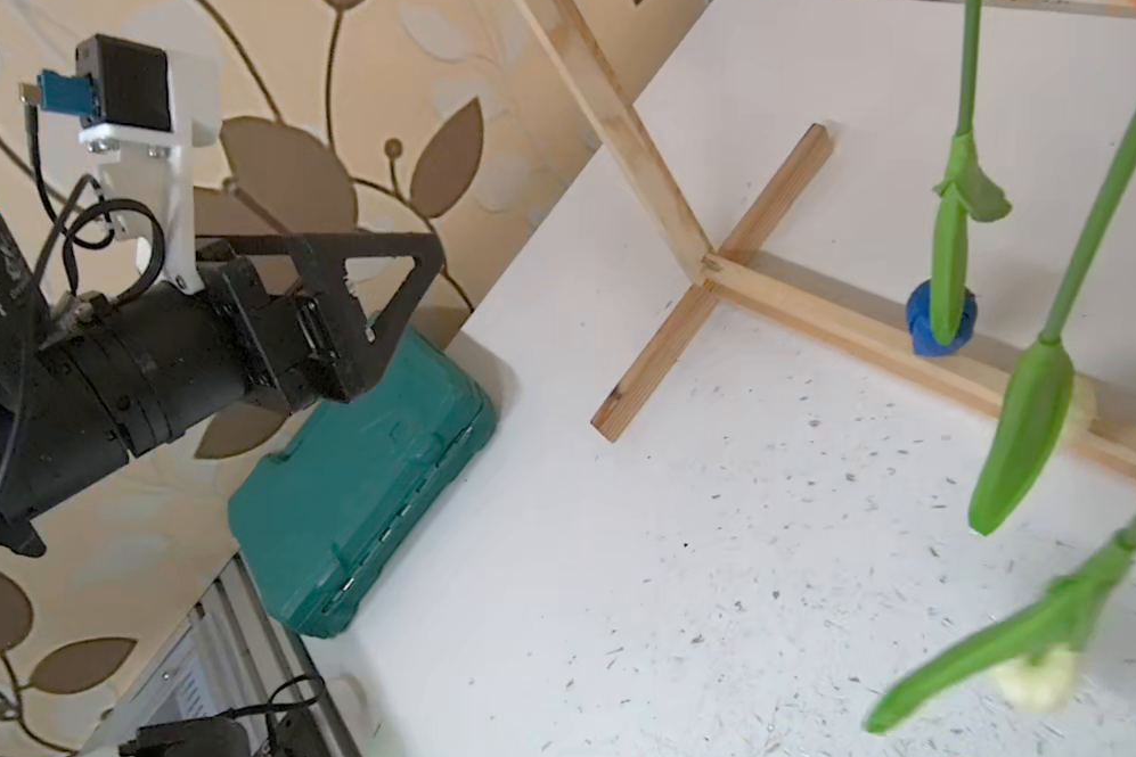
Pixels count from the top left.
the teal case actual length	9.7 inches
